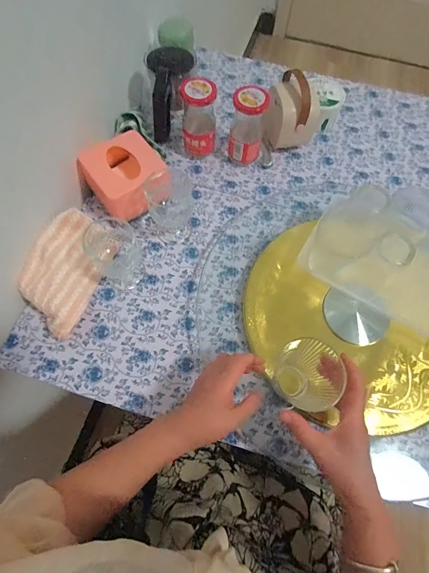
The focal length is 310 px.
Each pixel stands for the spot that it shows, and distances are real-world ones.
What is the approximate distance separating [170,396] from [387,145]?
645 millimetres

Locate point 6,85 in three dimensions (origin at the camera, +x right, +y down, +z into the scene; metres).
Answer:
(-0.255, -0.247, 0.381)

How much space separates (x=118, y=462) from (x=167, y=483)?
0.124 meters

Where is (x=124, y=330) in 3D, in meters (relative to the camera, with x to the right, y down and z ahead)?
(-0.135, 0.066, 0.465)

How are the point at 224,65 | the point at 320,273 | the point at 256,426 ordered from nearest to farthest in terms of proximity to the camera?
the point at 256,426 → the point at 320,273 → the point at 224,65

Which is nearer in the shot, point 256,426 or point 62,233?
point 256,426

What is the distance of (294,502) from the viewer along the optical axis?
1.309ft

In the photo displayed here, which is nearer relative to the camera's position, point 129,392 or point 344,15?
point 129,392

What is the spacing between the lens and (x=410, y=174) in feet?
2.012

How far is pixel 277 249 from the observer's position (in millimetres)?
497

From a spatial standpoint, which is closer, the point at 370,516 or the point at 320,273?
the point at 370,516

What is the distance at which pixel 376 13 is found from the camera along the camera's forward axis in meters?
1.632

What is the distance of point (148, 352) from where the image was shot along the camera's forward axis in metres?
0.454

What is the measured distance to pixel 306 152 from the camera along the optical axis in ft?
2.046

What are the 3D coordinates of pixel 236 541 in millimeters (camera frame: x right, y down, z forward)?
(24, 285, 348)

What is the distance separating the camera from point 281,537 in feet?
1.235

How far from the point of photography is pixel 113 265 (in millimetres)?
497

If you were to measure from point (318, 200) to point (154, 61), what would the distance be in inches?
14.78

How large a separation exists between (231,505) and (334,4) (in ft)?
7.310

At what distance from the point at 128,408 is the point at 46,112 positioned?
44.6 cm

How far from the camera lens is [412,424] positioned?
40.9 centimetres

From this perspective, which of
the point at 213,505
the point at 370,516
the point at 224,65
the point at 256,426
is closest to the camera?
the point at 370,516

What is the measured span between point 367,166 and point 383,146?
0.073 meters
